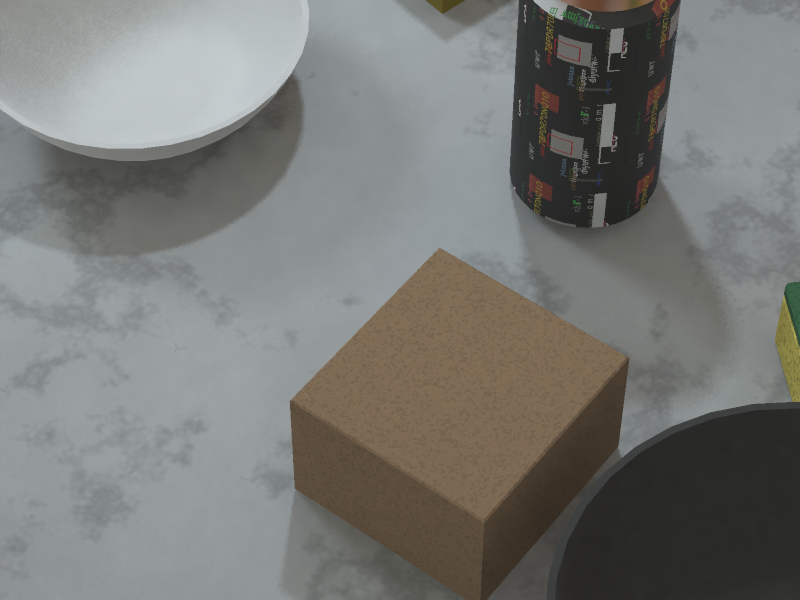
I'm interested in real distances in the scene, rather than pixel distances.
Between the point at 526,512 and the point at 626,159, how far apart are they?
17.2cm

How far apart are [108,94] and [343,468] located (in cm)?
25.1

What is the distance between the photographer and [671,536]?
0.914 metres

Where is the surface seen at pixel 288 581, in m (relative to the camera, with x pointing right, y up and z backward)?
(-0.043, -0.108, -0.928)

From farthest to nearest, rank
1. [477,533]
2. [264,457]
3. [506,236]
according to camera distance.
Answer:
[506,236] → [264,457] → [477,533]

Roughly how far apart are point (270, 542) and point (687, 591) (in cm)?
16.1

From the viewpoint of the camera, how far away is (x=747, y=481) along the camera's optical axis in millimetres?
920

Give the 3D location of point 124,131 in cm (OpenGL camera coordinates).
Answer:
(-12.1, 7.4, -106.8)

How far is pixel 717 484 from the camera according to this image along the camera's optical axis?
0.918m

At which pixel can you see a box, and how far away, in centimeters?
(458, 424), 90.1 centimeters

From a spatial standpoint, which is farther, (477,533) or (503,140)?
(503,140)

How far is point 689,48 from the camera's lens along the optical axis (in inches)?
43.53

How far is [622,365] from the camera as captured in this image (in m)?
0.919

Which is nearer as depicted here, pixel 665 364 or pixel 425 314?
pixel 425 314

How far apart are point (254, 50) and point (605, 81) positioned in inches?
7.68

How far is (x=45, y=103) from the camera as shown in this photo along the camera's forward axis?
107.3 centimetres

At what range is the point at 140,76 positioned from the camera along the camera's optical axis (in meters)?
1.089

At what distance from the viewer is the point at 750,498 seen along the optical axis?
92.2 centimetres
